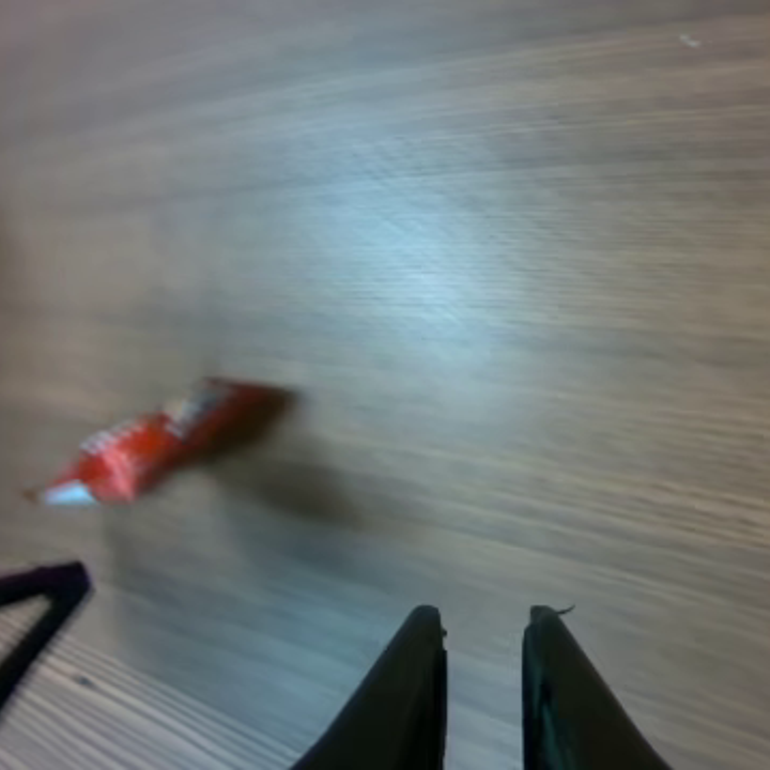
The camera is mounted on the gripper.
**gripper pushed 18 in where it points... still short of the red packet? Yes or no?**
no

**Please say if the red packet is on the left or right of the tool. Use a full sentence.**
To center on the red packet, the arm must translate left.

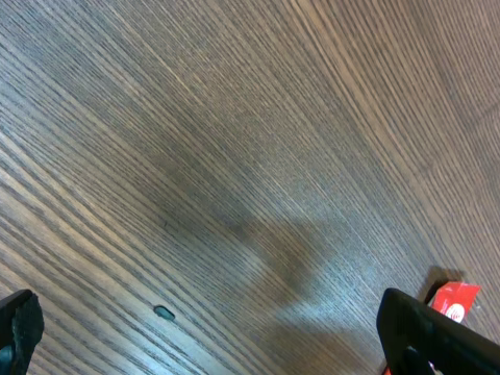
**gripper pushed 6 in where it points... still short of the red packet at (455, 295)? Yes or no?**
no

**Please say if the red packet at (455, 295) is on the left or right of the tool. Use a full sentence.**
To center on the red packet at (455, 295), the arm must translate right.

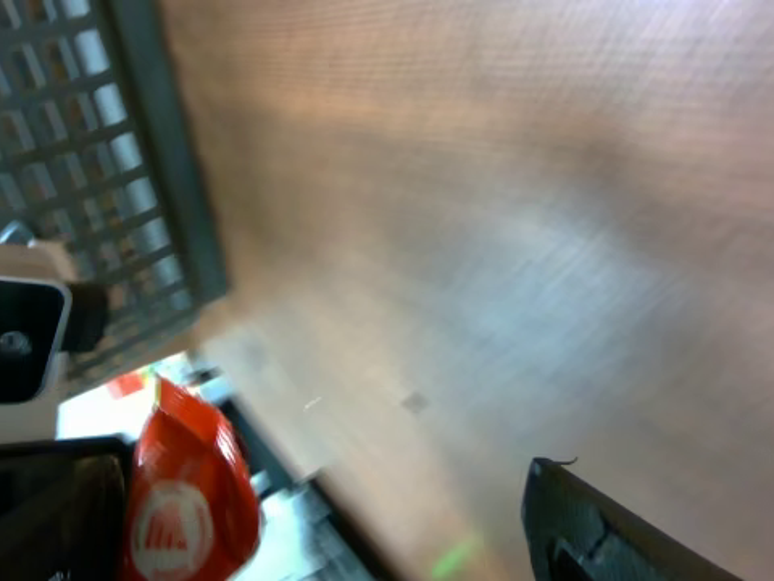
**Please say if the red bag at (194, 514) is on the left or right of the tool. Use a full sentence.**
To center on the red bag, the arm must translate left.

